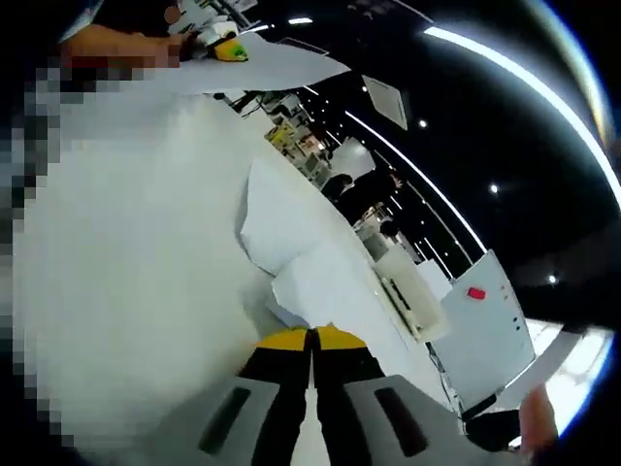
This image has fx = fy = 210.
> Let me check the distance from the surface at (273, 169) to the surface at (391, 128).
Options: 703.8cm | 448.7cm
448.7cm
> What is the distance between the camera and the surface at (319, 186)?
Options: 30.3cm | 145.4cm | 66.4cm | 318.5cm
318.5cm
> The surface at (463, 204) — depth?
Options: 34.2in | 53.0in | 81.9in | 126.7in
126.7in
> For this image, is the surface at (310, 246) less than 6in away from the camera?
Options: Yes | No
No
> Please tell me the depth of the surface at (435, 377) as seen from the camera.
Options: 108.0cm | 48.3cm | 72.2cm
48.3cm
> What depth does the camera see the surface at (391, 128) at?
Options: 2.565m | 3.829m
3.829m
